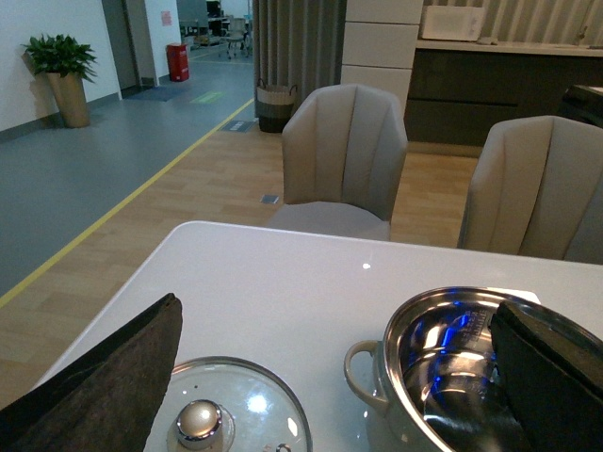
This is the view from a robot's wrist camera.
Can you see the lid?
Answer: yes
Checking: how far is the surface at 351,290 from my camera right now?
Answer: 664mm
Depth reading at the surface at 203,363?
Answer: 502mm
